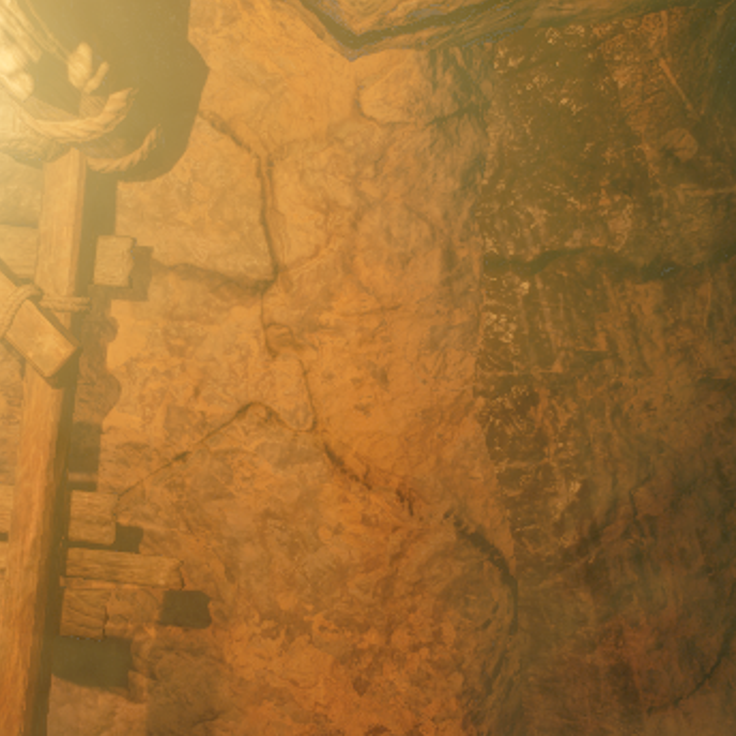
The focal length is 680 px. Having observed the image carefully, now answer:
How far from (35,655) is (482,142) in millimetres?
3304

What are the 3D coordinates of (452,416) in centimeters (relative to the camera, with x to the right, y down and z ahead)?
(43, 25, 368)

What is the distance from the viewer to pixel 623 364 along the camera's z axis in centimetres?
362

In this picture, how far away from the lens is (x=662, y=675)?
142 inches

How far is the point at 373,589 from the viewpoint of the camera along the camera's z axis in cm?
373

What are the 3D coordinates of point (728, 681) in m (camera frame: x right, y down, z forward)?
(1.79, 1.57, 3.68)

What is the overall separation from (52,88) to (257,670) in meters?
3.12

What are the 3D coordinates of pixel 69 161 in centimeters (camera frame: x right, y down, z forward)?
(-136, -94, 296)

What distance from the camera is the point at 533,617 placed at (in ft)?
12.2

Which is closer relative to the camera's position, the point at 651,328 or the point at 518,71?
the point at 518,71

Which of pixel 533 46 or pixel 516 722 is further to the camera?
pixel 516 722

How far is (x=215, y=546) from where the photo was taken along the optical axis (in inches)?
153

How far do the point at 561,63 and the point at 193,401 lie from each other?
250cm

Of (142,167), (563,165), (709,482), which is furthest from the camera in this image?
(709,482)

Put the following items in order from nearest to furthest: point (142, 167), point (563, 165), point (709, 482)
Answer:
point (142, 167), point (563, 165), point (709, 482)

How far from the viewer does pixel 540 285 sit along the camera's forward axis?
11.8 feet

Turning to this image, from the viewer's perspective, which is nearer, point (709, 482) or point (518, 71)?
point (518, 71)

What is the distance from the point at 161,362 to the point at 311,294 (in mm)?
926

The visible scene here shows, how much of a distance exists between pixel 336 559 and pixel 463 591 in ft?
2.23

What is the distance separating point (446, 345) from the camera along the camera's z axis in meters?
3.65

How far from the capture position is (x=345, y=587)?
3.75 m

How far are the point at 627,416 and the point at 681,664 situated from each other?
126cm

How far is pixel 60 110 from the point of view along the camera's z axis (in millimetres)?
2399
